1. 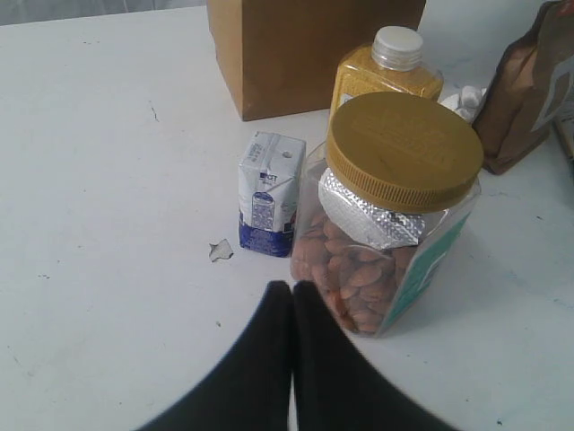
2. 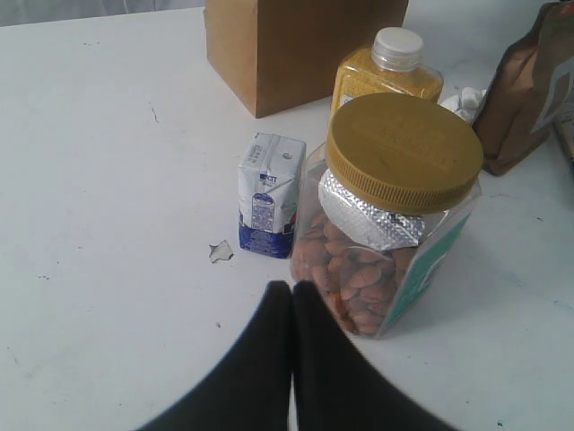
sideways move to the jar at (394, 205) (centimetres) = 6 to the right
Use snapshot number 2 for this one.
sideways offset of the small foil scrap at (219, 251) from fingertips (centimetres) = 6 to the left
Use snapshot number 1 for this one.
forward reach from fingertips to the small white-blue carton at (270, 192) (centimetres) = 21
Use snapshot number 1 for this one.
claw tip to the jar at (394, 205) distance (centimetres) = 14
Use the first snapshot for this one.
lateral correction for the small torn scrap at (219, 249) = left
